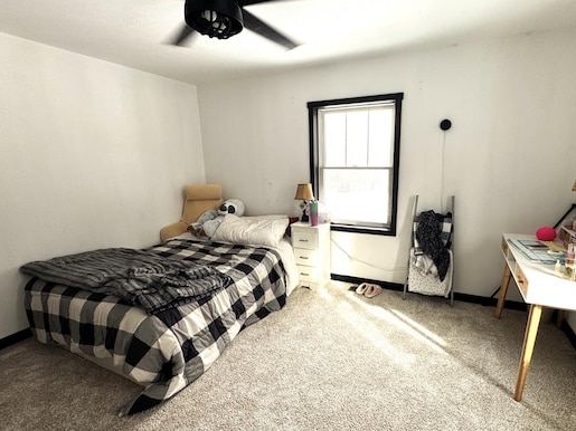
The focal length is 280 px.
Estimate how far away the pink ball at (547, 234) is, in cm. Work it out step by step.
Edge pixels: (535, 234), (556, 234)
Physical size ≈ 15.8 cm
Apparent size = 556 - 535 = 21 px
Distance = focal length × physical size / apparent size = 280 × 15.8 / 21 = 210.7 cm
